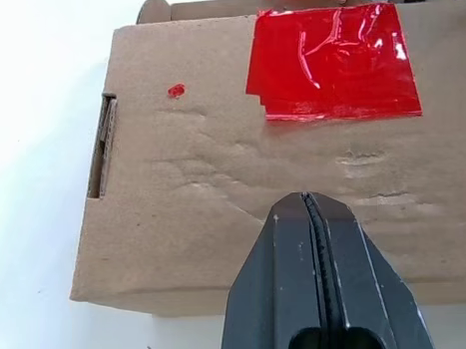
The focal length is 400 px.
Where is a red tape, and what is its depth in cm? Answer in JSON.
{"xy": [324, 64], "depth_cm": 10.9}
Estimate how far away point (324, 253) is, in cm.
6.7
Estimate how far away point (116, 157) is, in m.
0.12
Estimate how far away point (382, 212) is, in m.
0.10
